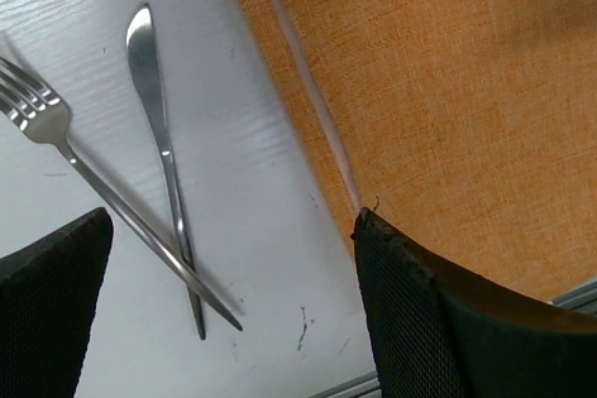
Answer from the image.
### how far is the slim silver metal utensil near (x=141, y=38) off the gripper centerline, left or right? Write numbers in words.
Left: forty-eight millimetres

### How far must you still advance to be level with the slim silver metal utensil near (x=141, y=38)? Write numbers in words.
One hundred twenty millimetres

